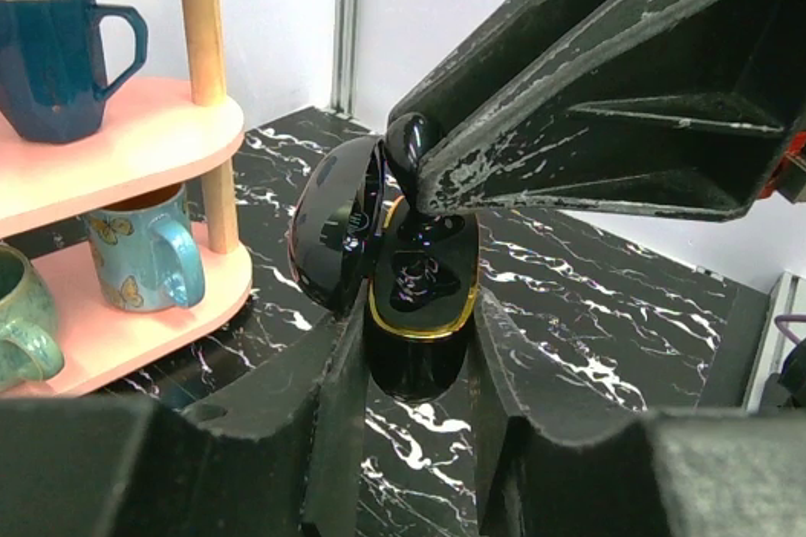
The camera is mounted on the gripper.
Depth reading at the dark blue mug seen at (x=32, y=20)?
[a] 66 inches [b] 32 inches [c] 15 inches [d] 7 inches
c
